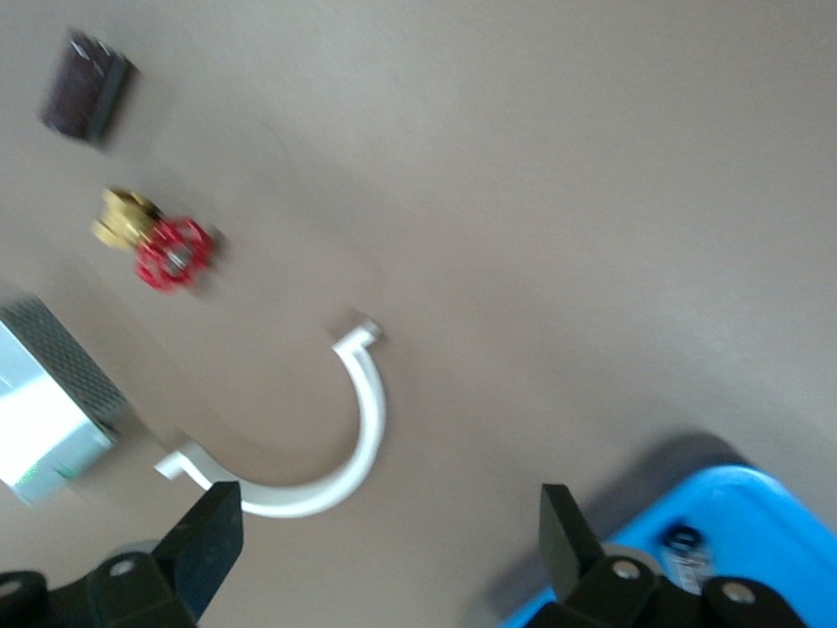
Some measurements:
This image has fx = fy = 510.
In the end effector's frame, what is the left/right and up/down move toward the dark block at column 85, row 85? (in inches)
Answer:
Shift 7.9 inches to the left and 7.7 inches up.
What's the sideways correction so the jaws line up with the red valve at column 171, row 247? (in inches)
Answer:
About 5.8 inches to the left.
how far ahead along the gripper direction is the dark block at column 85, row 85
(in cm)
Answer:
About 16.7 centimetres, forward only.
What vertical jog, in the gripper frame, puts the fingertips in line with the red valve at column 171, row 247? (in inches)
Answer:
The TCP, moving up or down in the gripper's frame to center on the red valve at column 171, row 247, needs to go 3.7 inches up.
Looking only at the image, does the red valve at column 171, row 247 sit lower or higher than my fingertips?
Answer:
In the image, the red valve at column 171, row 247 appears higher than the fingertips.
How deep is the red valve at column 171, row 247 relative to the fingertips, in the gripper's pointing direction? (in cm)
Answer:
16.0 centimetres more.
